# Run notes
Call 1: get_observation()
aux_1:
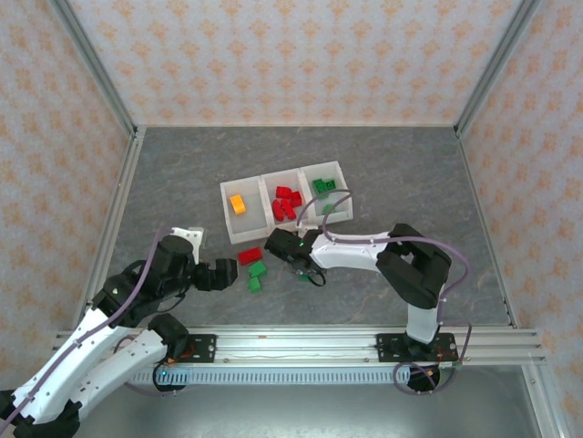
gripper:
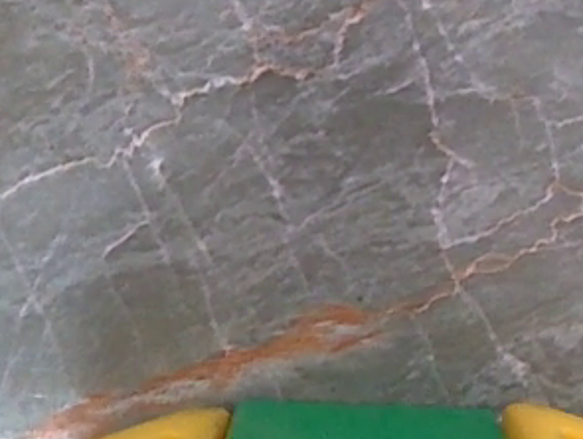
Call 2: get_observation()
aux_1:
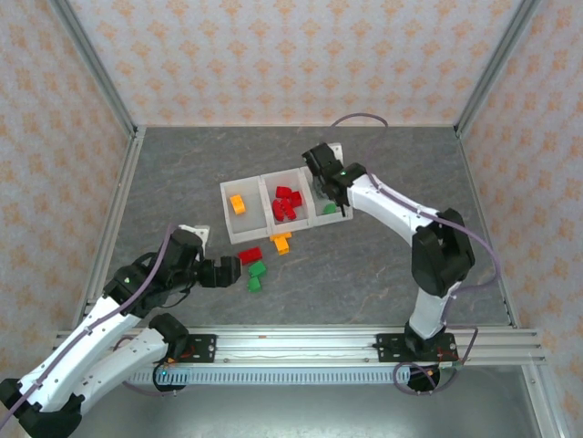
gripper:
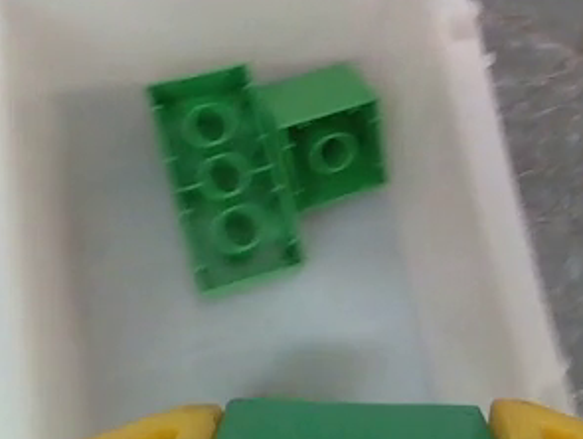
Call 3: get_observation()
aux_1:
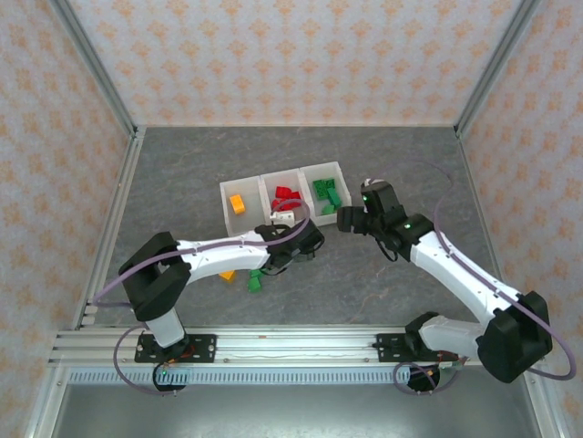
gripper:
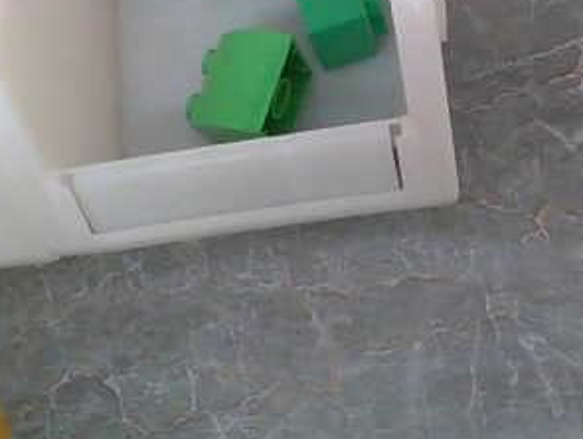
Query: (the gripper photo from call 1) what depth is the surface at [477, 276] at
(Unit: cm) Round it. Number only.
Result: 9
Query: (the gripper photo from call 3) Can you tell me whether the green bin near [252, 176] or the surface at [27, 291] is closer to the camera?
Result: green bin near [252, 176]
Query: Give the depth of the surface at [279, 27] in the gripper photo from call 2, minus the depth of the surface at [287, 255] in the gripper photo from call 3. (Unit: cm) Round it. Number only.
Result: -4
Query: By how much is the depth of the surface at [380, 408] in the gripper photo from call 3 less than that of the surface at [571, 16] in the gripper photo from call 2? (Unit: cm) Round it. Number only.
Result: 4
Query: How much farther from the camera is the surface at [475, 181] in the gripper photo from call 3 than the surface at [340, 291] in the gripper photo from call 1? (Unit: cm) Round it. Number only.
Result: 15
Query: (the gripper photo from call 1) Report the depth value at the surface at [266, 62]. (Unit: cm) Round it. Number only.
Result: 9
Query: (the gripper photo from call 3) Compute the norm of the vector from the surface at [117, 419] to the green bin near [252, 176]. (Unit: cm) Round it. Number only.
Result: 10
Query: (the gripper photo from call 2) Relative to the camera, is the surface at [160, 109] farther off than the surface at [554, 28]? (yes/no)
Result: No
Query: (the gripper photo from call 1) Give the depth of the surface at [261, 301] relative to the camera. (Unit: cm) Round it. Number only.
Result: 9
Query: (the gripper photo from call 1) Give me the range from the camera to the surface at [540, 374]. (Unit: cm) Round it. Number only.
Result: 9
